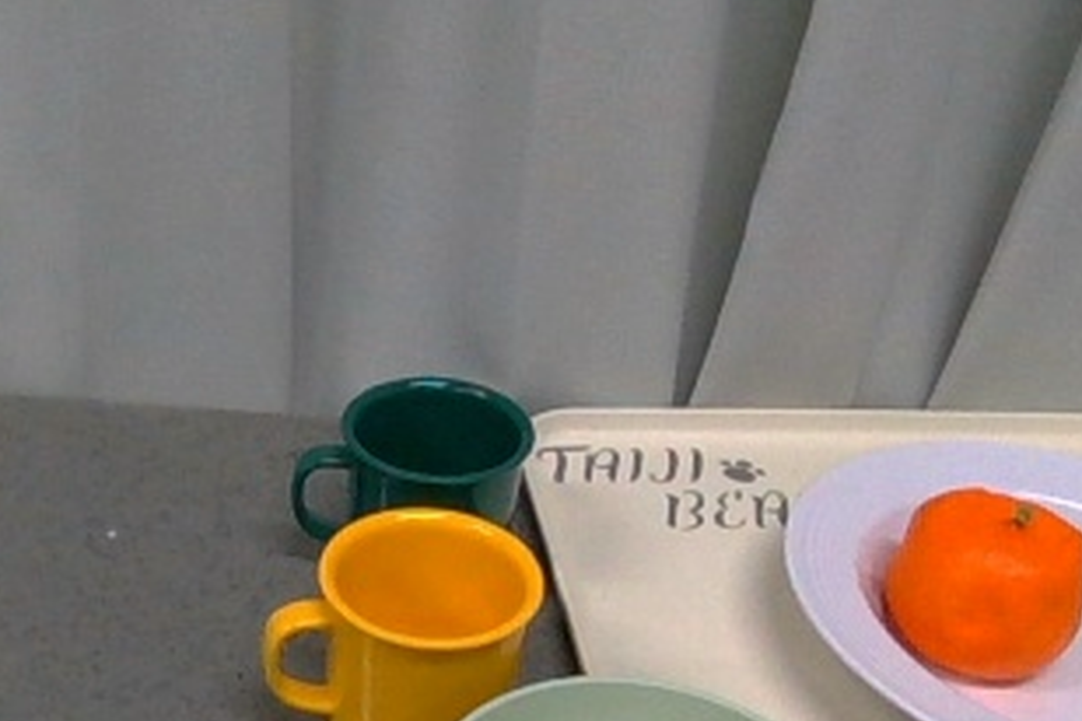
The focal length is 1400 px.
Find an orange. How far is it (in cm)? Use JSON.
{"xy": [985, 582], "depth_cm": 51.8}
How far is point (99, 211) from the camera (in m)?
0.643
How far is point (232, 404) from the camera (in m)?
0.702
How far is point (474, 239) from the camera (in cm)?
64.8
